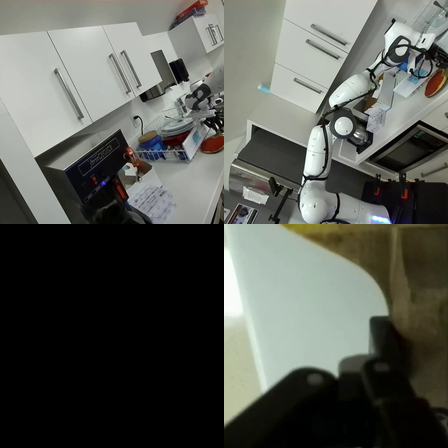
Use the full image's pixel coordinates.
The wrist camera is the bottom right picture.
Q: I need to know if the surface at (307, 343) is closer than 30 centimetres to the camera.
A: Yep
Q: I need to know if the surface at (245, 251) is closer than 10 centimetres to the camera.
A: Nope
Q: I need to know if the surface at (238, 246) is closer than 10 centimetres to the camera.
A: Nope
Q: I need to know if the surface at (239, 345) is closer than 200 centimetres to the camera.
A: Yep
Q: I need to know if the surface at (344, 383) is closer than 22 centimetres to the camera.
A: Yep
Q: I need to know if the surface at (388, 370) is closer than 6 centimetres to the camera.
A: Nope
